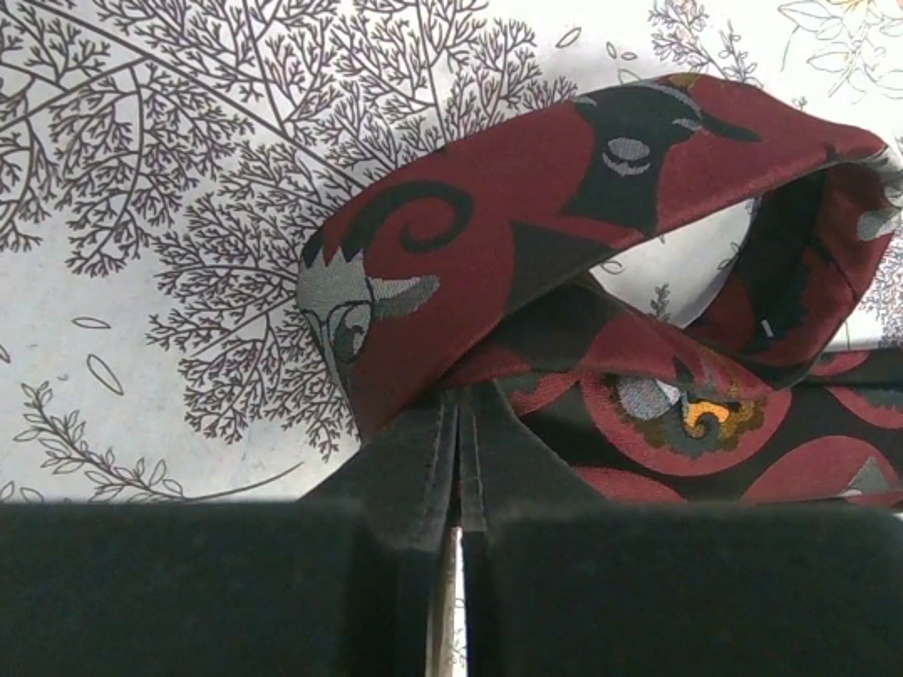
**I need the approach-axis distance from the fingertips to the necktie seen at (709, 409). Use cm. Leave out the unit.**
0.8

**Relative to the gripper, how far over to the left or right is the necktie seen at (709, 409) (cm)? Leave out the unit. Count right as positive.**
6.0

